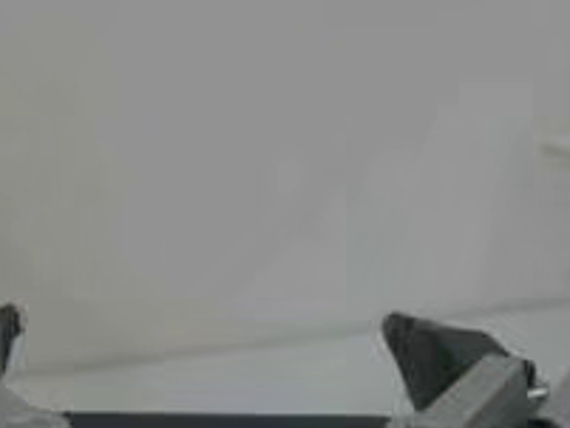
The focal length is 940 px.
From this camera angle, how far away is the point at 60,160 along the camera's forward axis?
74.9 cm

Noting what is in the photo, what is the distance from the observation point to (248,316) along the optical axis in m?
0.777

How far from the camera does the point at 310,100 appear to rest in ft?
2.436

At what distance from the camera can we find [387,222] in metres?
0.763

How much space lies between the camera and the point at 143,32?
72.9cm

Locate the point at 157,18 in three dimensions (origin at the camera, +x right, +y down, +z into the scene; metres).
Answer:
(-0.102, -0.156, 0.727)

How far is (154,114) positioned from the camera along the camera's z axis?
743 mm

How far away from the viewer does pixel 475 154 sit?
29.64 inches

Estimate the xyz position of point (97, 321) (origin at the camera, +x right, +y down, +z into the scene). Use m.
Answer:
(-0.157, 0.088, 0.778)

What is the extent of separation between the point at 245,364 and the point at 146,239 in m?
0.127

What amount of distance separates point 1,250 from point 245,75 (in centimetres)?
25.0

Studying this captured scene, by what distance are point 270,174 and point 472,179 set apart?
0.157 meters

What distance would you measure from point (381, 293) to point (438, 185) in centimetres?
9.7

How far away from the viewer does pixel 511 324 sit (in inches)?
29.16

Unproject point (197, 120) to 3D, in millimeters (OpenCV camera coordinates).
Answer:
(-72, -75, 744)

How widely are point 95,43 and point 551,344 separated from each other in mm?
406

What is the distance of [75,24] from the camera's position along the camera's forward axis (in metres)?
0.726
